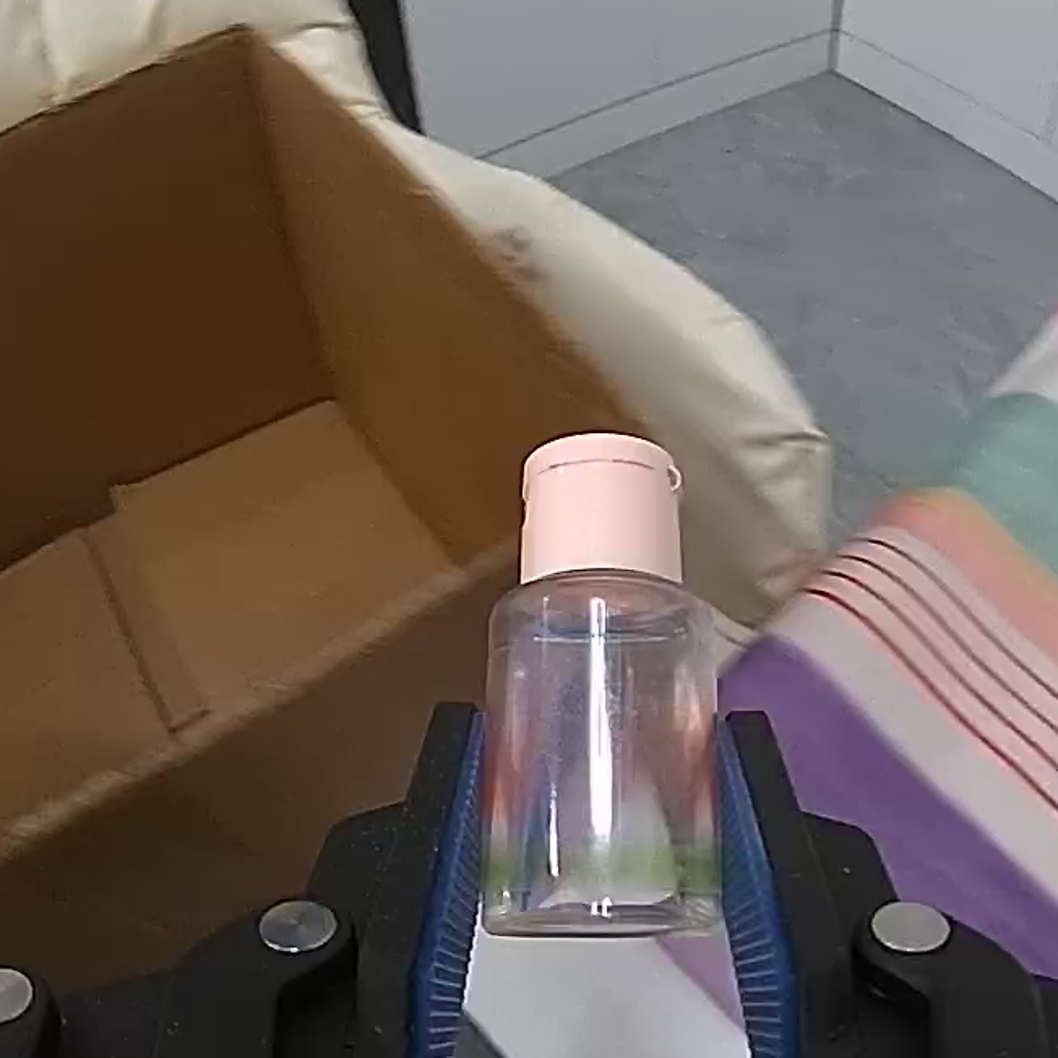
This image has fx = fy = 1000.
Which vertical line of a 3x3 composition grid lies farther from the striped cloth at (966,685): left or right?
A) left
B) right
A)
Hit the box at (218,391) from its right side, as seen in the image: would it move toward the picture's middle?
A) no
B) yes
A)
